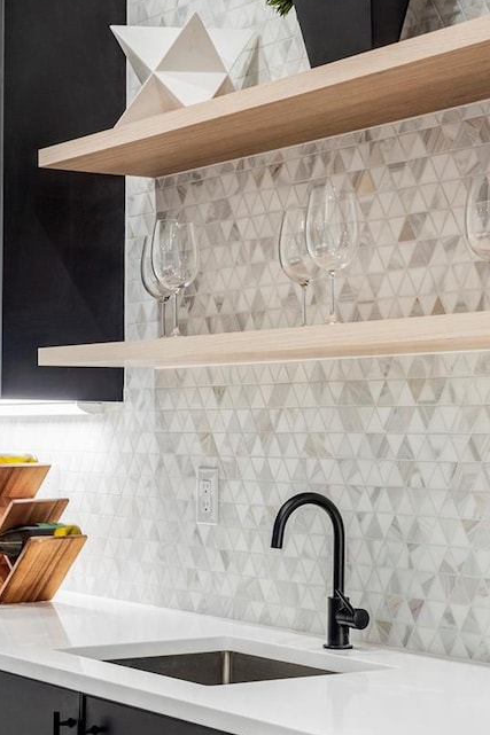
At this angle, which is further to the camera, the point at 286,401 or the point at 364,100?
the point at 286,401

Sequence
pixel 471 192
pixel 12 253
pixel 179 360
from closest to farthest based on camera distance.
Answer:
pixel 471 192 → pixel 179 360 → pixel 12 253

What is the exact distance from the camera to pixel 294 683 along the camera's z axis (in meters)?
1.99

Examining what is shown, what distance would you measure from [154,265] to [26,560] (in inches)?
33.0

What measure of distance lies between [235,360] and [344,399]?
22cm

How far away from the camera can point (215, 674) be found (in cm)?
248

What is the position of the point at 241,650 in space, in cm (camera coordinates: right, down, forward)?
(-1, 54, 245)

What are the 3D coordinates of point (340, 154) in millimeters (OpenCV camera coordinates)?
(184, -411, 2495)

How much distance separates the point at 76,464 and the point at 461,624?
131 centimetres

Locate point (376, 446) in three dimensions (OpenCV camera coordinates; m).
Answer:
(0.24, 0.15, 2.39)

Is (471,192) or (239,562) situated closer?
(471,192)

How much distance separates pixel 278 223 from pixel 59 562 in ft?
3.21

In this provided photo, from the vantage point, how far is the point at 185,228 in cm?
250

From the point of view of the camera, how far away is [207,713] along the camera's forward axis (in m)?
1.83

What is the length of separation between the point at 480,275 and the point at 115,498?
124 centimetres

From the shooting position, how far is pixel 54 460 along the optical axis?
10.9 ft

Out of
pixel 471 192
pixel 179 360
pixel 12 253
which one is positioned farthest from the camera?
pixel 12 253

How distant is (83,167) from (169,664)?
1084 mm

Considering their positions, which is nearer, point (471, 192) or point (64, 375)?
point (471, 192)

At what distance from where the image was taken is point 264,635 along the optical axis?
2489 mm

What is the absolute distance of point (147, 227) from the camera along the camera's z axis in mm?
3029

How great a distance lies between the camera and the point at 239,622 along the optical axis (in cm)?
268

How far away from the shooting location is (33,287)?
293cm
